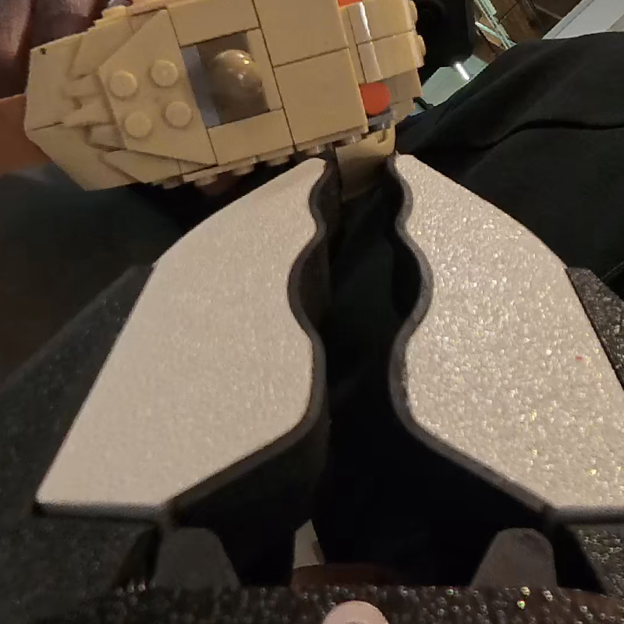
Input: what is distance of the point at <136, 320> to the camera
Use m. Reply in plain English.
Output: The point at <136, 320> sits 0.088 meters from the camera.
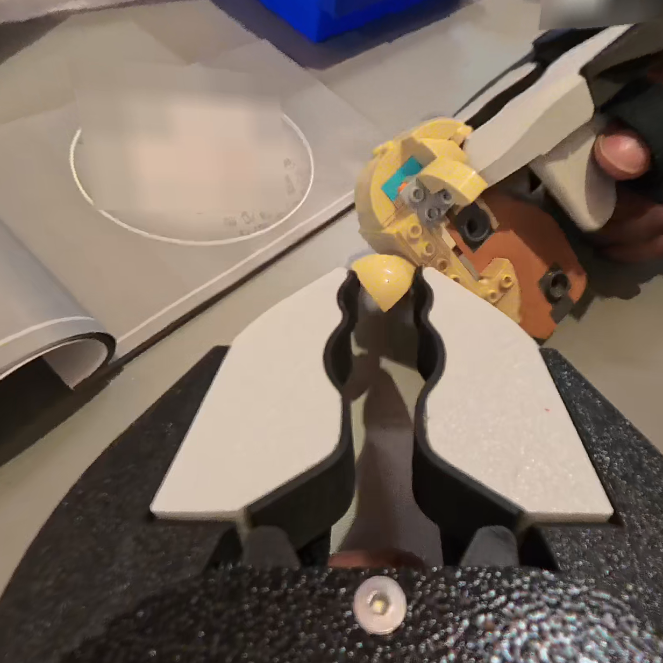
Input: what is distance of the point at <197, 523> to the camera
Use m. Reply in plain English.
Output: The point at <197, 523> sits 0.066 meters from the camera.
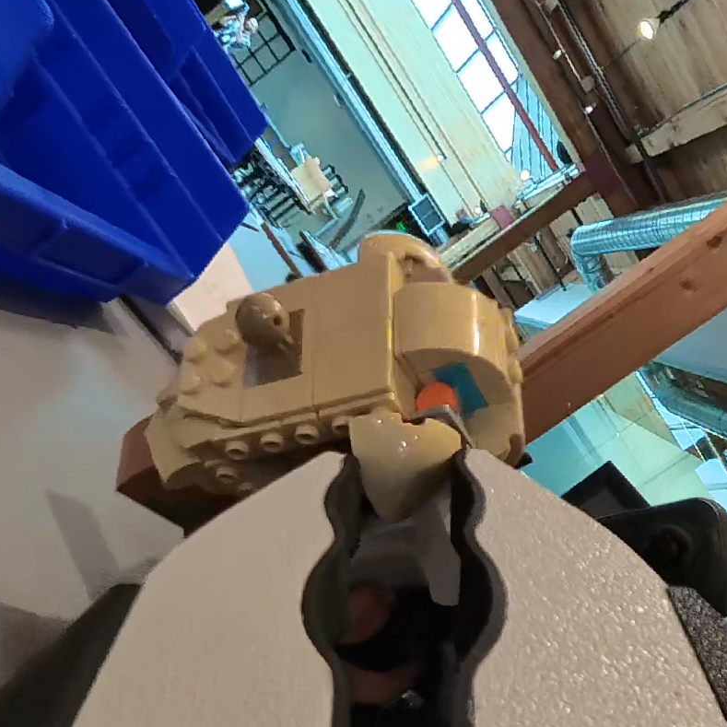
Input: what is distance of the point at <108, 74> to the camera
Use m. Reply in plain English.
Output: The point at <108, 74> sits 0.482 meters from the camera.
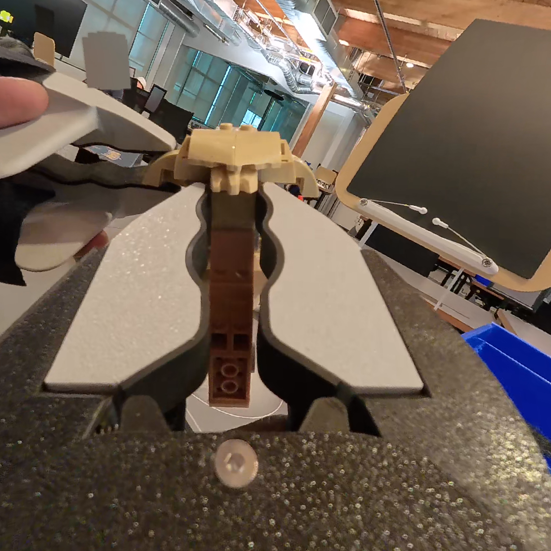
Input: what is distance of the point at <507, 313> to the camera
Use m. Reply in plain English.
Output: The point at <507, 313> sits 2.133 meters from the camera.
